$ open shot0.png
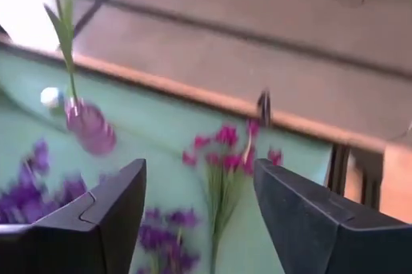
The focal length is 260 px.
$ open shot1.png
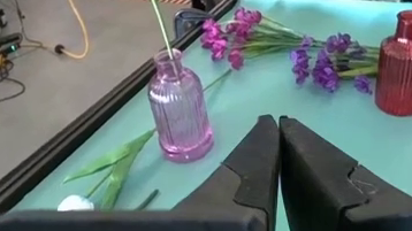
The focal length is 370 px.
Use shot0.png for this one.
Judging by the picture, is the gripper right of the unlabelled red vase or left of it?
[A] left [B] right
[B]
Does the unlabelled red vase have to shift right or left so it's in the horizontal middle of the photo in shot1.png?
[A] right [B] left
[B]
